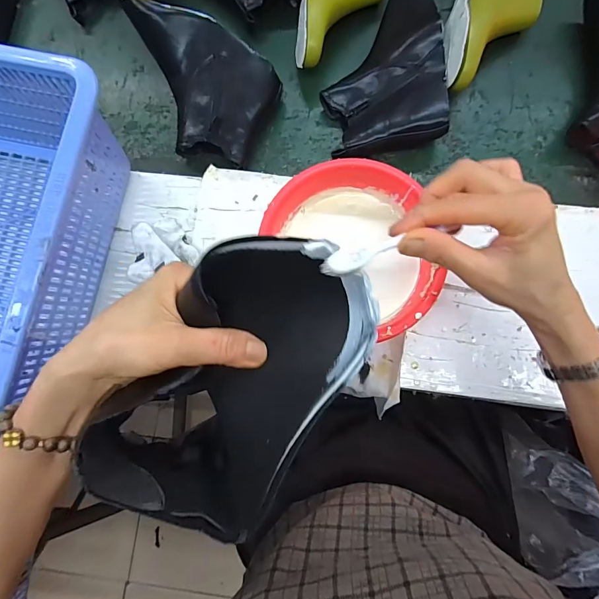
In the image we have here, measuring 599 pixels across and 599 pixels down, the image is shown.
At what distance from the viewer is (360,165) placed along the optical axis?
38.7 cm

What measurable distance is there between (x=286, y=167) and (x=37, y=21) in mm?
473

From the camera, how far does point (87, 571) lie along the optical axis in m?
1.110

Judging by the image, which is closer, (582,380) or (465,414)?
(582,380)

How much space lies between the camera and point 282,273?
361 millimetres

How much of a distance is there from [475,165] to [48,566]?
1421 mm

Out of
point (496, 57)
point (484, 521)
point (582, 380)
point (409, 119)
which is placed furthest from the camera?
point (496, 57)

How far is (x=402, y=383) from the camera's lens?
0.438 meters

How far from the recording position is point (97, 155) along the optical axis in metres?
0.385

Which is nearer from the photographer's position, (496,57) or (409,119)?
(409,119)

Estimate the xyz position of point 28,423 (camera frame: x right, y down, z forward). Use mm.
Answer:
(-174, 79, 249)

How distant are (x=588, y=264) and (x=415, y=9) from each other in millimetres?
392

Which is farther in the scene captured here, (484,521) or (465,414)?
(465,414)

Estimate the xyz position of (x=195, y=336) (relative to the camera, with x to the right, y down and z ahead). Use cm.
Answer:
(-6.6, 2.3, 24.0)

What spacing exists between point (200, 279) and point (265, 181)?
27.6 cm

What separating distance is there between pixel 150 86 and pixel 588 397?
2.116 feet

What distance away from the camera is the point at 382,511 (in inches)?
12.23

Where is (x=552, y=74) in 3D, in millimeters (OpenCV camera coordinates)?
(358, -319, 501)

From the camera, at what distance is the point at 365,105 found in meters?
0.487

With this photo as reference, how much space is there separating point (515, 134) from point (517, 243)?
0.353 metres

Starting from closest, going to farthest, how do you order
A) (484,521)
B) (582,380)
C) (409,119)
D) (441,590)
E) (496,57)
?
(441,590)
(582,380)
(484,521)
(409,119)
(496,57)

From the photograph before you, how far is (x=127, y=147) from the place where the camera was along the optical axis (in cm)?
53.1

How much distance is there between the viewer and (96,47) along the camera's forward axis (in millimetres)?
562
